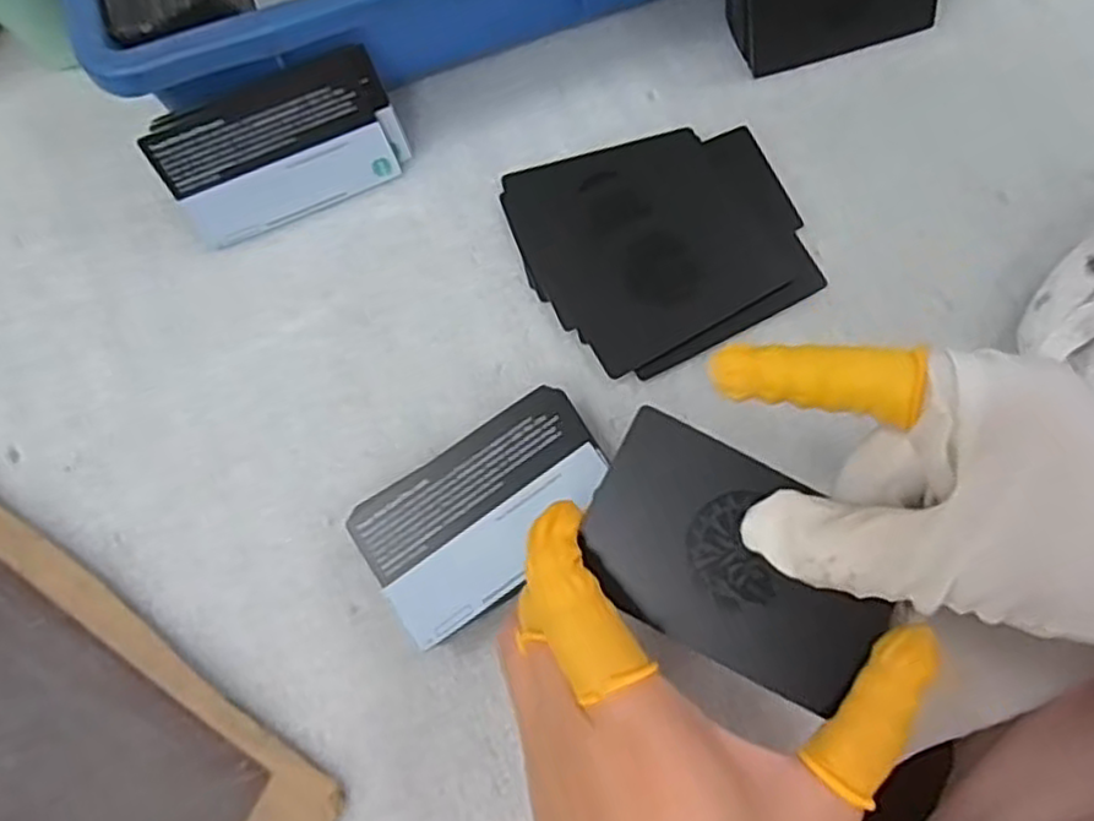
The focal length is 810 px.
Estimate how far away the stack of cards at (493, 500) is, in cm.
29.1
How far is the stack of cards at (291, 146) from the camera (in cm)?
32.8
